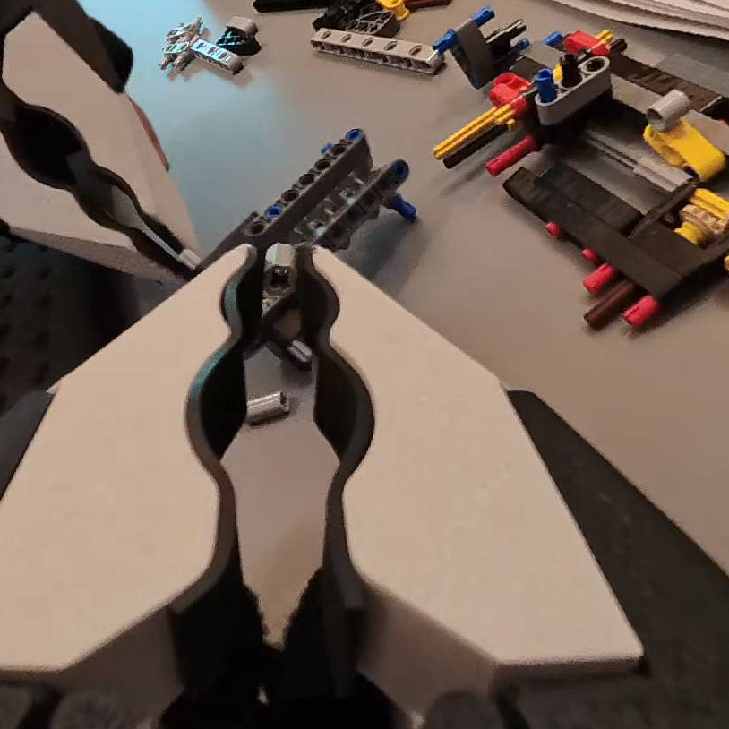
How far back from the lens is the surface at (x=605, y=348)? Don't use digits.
Nineteen centimetres

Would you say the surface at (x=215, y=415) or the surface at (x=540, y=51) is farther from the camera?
The surface at (x=540, y=51)

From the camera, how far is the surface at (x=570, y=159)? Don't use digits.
Twenty-three centimetres

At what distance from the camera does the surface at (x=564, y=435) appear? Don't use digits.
Nine centimetres

